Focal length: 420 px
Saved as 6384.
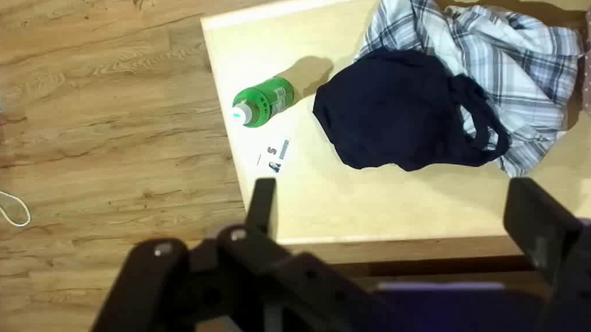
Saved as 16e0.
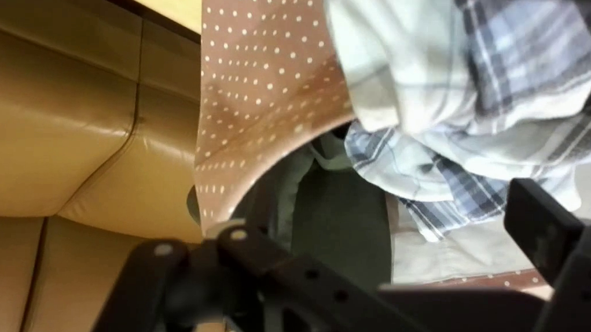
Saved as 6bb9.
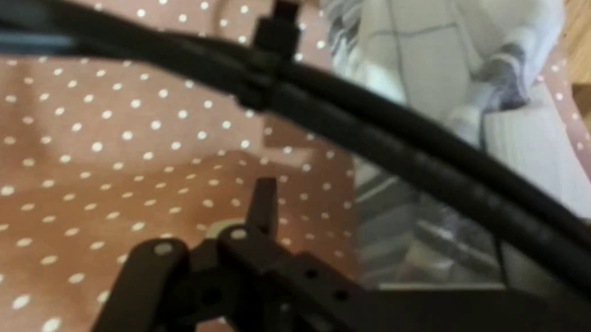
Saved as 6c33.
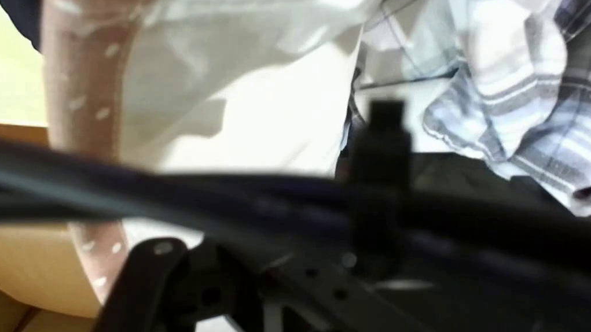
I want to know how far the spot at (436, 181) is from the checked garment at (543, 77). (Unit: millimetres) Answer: 133 mm.
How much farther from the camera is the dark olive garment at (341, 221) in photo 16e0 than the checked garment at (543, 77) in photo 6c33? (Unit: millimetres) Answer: 229 mm.
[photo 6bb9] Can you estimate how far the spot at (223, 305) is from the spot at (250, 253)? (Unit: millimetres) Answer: 20 mm.
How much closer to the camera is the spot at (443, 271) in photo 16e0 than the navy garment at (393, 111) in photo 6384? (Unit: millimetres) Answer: 292 mm.
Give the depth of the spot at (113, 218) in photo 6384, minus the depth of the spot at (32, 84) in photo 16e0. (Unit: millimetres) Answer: 941 mm.
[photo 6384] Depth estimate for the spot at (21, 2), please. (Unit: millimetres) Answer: 1466 mm.
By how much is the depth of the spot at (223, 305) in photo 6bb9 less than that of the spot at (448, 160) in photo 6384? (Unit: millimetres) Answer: 615 mm.
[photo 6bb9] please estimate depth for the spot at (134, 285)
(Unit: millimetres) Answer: 96 mm.
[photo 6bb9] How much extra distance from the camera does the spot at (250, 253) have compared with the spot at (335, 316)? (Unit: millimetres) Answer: 29 mm.
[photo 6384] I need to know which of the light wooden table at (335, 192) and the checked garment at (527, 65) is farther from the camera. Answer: The light wooden table.
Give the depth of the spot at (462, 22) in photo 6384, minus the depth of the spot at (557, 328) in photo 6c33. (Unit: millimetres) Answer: 567 mm.
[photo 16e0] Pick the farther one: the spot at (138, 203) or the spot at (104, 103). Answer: The spot at (138, 203).
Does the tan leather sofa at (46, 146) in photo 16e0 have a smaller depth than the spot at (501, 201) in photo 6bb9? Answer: No.
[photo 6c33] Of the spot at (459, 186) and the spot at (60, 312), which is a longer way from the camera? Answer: The spot at (60, 312).
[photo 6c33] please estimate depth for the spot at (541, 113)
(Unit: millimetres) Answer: 201 mm.
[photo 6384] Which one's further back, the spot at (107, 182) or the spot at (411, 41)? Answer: The spot at (107, 182).
